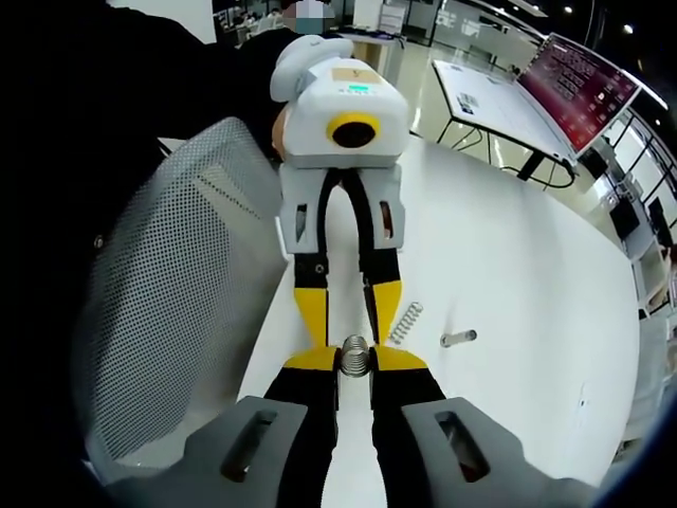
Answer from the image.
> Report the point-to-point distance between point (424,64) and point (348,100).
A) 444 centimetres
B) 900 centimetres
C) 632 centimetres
A
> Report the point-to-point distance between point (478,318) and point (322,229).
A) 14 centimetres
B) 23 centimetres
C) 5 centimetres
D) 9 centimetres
B
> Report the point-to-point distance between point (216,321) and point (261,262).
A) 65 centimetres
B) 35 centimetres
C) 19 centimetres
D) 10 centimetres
D
